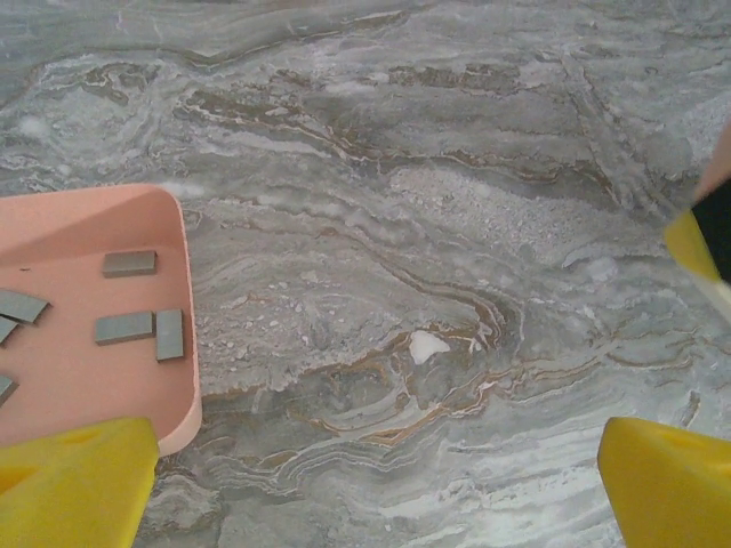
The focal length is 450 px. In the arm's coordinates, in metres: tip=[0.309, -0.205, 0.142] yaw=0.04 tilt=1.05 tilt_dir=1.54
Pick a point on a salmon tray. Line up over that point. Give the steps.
Salmon tray: pixel (79, 389)
Spot straight below the gripper: (341, 514)
Error right in the image ~ -0.125 m
Error up in the image ~ 0.049 m
Image right, in the arm's axes = (cos(yaw), sin(yaw)) = (cos(0.04), sin(0.04)) = (0.999, 0.040)
Image up, in the arm's axes = (-sin(yaw), cos(yaw)) = (-0.040, 0.999)
Move = error right * image right + error up * image up = -0.125 * (0.999, 0.040) + 0.049 * (-0.040, 0.999) = (-0.127, 0.044) m
Goal = tip + move = (0.309, -0.205) + (-0.127, 0.044) = (0.182, -0.161) m
Length of the move = sqrt((-0.127)**2 + 0.044**2) = 0.134 m
Lined up already (within 0.02 m)? 0.134 >= 0.02, so no
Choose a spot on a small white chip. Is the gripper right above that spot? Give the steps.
Small white chip: pixel (169, 335)
Spot straight below the gripper: (341, 514)
Error right in the image ~ -0.090 m
Error up in the image ~ 0.078 m
Image right, in the arm's axes = (cos(yaw), sin(yaw)) = (cos(0.04), sin(0.04)) = (0.999, 0.040)
Image up, in the arm's axes = (-sin(yaw), cos(yaw)) = (-0.040, 0.999)
Move = error right * image right + error up * image up = -0.090 * (0.999, 0.040) + 0.078 * (-0.040, 0.999) = (-0.093, 0.074) m
Goal = tip + move = (0.309, -0.205) + (-0.093, 0.074) = (0.216, -0.131) m
Length of the move = sqrt((-0.093)**2 + 0.074**2) = 0.119 m
Lined up (within 0.02 m)? 0.119 >= 0.02, so no
